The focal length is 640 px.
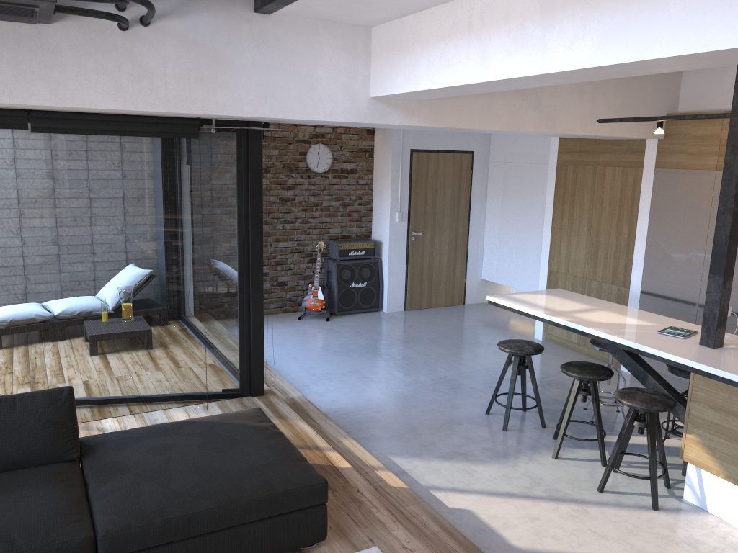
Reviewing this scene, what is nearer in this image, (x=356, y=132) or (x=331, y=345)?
(x=331, y=345)

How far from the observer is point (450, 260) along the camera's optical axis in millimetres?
8767

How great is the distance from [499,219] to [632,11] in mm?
6262

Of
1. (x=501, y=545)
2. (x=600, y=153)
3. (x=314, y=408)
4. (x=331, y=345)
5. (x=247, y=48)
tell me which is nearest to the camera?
(x=501, y=545)

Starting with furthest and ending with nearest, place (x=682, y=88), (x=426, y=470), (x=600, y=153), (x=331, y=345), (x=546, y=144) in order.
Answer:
(x=546, y=144)
(x=331, y=345)
(x=600, y=153)
(x=682, y=88)
(x=426, y=470)

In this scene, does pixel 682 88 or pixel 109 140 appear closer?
pixel 109 140

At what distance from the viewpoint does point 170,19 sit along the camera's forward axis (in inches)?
143

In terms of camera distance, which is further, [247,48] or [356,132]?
[356,132]

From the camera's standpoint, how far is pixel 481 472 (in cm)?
423

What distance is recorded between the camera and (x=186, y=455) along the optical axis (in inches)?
123

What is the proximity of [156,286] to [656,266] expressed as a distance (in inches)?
174

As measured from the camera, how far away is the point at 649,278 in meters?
6.01

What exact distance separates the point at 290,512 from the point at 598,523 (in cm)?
186

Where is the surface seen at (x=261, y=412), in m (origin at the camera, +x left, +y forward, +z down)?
(0.63, 3.72, 0.74)

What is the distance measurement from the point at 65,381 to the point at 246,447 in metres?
2.13

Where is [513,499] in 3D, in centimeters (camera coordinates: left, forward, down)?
(-88, 391, 130)

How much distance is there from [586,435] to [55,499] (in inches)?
144

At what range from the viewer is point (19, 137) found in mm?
4251

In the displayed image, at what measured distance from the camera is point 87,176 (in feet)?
14.4

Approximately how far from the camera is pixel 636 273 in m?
6.14

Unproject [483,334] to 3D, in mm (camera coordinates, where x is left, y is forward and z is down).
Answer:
(-1348, 7539, 568)

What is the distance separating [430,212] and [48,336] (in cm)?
517

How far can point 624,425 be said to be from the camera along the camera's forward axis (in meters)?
3.96
